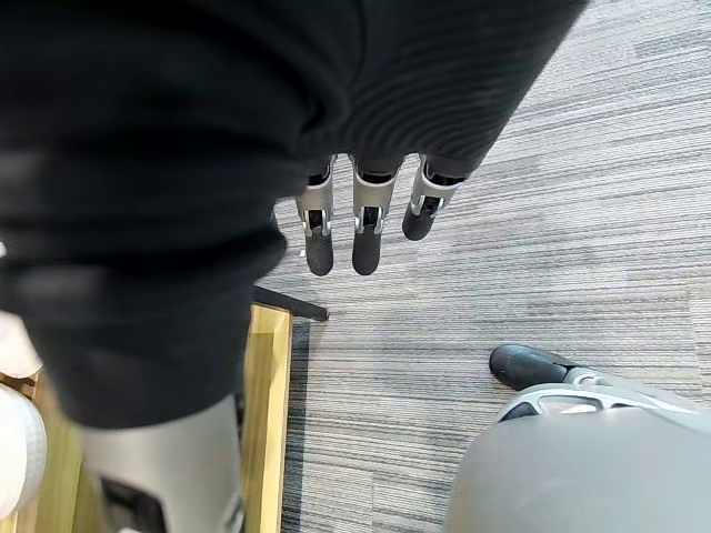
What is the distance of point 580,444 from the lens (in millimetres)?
138

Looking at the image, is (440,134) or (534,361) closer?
(440,134)

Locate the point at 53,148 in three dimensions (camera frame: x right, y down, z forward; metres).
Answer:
(-0.029, -0.013, 0.033)

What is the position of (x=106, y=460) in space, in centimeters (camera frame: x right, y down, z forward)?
(-3.6, 2.7, 5.0)

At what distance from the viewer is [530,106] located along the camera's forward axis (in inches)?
22.18

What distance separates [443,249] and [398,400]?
273 mm

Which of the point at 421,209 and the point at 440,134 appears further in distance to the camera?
the point at 421,209

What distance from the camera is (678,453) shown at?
12.6 cm

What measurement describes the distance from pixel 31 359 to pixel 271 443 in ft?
1.307

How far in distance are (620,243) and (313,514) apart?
664 mm

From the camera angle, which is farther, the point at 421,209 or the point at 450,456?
the point at 450,456

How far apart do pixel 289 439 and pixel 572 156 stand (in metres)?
0.693

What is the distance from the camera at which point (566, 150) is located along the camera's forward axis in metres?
0.528

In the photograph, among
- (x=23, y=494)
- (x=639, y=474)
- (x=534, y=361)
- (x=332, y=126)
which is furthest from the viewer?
(x=534, y=361)

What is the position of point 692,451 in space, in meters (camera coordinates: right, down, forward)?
(0.136, 0.068, 0.127)

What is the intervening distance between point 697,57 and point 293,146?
29.38 inches

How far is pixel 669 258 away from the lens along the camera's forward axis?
0.451 m

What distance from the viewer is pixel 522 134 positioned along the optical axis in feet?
1.837

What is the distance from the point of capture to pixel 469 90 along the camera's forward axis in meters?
0.061

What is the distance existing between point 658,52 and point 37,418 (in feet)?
2.871

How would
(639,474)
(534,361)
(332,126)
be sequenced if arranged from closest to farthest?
(332,126) < (639,474) < (534,361)

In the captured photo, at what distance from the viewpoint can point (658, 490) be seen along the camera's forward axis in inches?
4.21

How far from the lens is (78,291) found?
0.127 ft
